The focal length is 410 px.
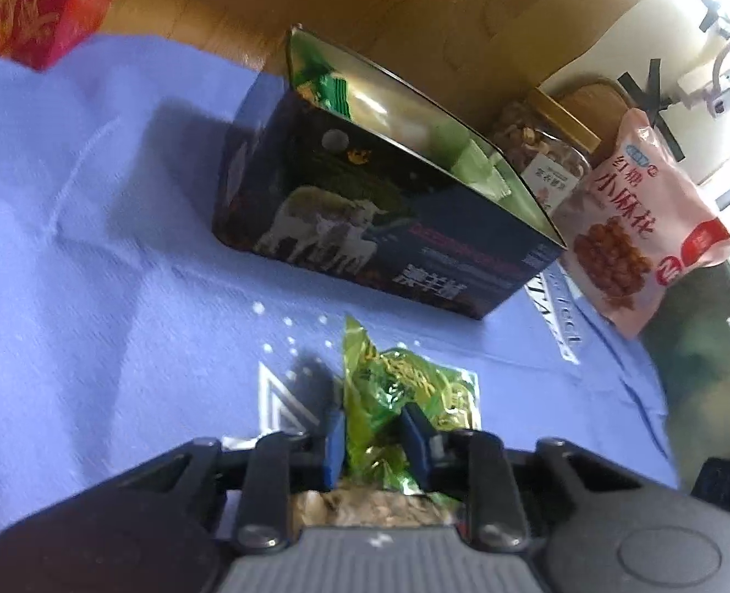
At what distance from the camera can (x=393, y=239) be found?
0.674ft

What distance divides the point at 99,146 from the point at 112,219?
0.050m

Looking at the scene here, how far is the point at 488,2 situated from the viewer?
298mm

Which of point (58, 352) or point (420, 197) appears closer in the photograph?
point (58, 352)

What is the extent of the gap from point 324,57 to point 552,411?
29.6 cm

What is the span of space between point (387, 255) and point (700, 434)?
0.640 metres

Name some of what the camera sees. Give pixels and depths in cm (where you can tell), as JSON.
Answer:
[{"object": "dark open box", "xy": [369, 215], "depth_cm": 19.0}, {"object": "pink snack bag", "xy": [639, 226], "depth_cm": 40.9}, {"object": "green snack packet", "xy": [402, 391], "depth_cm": 14.8}, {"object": "tan nut packet", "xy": [369, 512]}, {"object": "cork-lidded jar", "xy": [545, 160], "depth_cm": 34.9}, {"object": "wooden wall", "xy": [369, 6], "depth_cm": 29.8}]

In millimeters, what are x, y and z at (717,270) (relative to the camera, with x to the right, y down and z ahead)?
(588, -53, 497)

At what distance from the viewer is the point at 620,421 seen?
348 millimetres

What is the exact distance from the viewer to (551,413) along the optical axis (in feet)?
0.888

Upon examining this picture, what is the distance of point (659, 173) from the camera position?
385 mm

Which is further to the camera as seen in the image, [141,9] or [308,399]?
[141,9]

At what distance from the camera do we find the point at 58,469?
9.2cm

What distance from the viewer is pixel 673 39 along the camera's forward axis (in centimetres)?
31.4

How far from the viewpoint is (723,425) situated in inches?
17.28

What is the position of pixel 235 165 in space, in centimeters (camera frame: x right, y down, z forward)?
(-6.2, -6.3, 18.4)

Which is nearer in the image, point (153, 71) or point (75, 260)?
point (75, 260)
